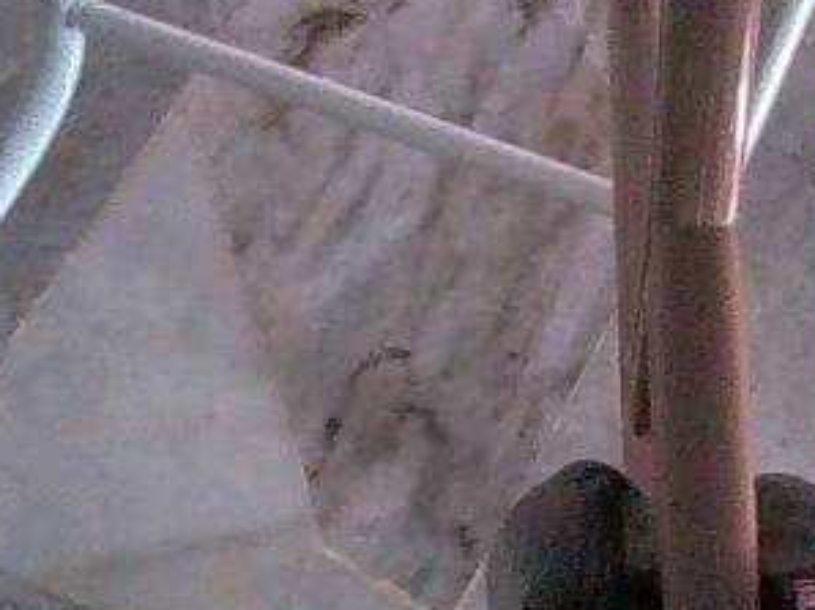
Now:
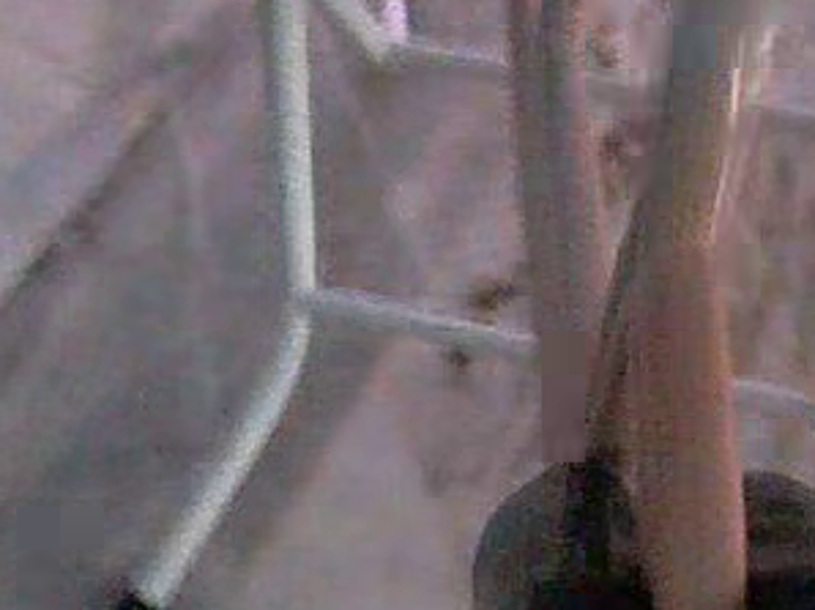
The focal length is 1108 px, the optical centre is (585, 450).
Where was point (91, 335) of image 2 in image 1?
out of view
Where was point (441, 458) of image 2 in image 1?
[248, 213]
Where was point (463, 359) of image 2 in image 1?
[279, 105]
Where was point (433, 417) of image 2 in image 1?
[242, 163]
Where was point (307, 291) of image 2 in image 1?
[81, 6]
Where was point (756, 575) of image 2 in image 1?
on the gripper
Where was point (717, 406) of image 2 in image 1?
moved
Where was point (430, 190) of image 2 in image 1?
out of view
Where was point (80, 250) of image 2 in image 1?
out of view
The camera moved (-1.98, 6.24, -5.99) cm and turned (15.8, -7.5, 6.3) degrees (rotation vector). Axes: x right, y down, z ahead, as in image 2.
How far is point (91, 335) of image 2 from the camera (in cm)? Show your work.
In image 1: out of view, so can't triangulate
Depth ≈ 85.3 cm
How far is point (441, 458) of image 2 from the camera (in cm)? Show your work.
In image 1: (248, 213)
Lens distortion: small
Without the rotation = (248, 213) rotated by (-15.8, 7.5, -6.3) degrees = (400, 553)
Parallax in y = 553 − 458 = 95 px
Pixels from centre = 553 − 450 = 103 px
Depth = (focal length × move down − pixels from centre × move ahead) ÷ parallax = (1108 × 6.24 − 103 × (-5.99)) ÷ 95 = (6913.92 − (-616.97)) ÷ 95 = 7530.89 ÷ 95 = 79.3 cm
